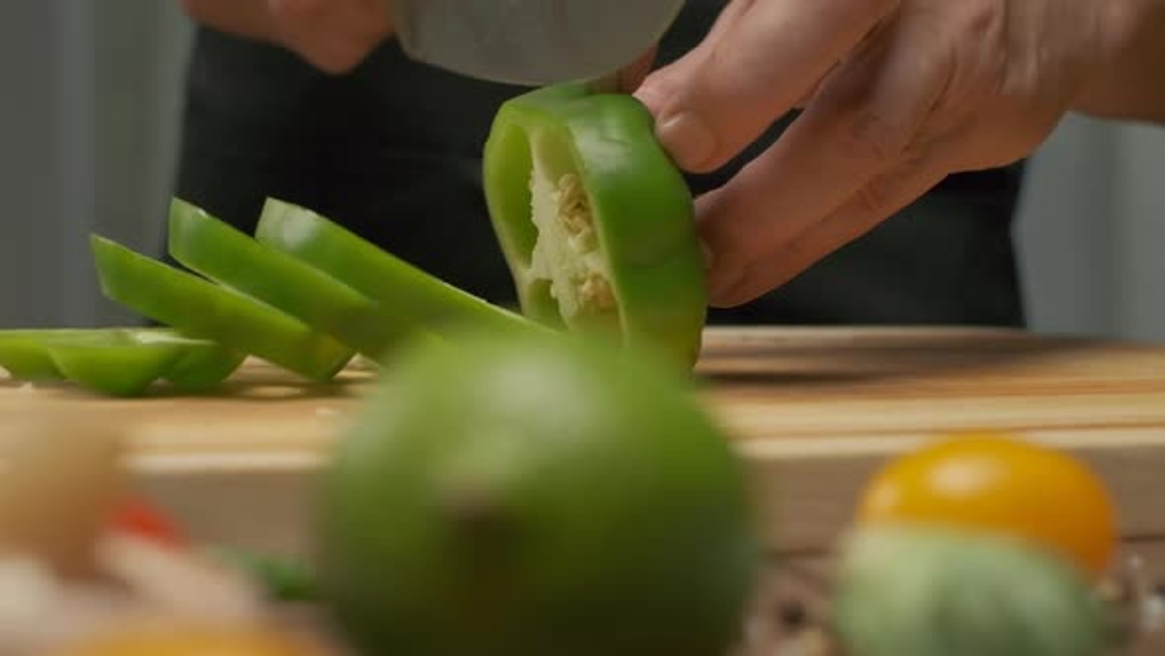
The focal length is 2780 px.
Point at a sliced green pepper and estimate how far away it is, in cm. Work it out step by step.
Pixel: (378, 273)
Edges: (259, 218), (540, 328)
Span in pixels = sqrt((540 - 259)^2 + (328 - 218)^2) = 302 px
Actual span ≈ 7.0 cm
Distance from the camera = focal length * actual span / span in pixels = 2780 * 7.0 / 302 = 64.4 cm
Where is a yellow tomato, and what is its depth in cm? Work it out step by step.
Pixel: (1000, 494)
Edges: (875, 475), (1114, 514)
Span in pixels = sqrt((1114 - 875)^2 + (514 - 475)^2) = 242 px
Actual span ≈ 3.8 cm
Distance from the camera = focal length * actual span / span in pixels = 2780 * 3.8 / 242 = 43.7 cm
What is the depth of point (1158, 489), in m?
0.54
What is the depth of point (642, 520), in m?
0.38
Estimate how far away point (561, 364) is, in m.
0.38
